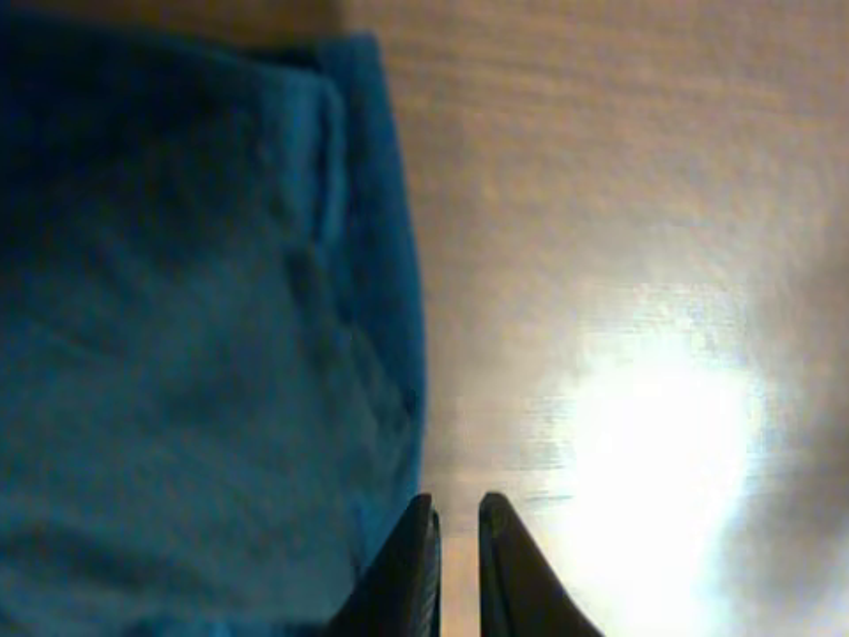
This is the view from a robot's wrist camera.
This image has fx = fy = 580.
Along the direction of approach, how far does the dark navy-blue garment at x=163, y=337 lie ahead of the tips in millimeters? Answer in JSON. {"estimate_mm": 60}
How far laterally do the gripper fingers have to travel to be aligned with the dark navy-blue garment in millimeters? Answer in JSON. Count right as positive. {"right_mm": -77}
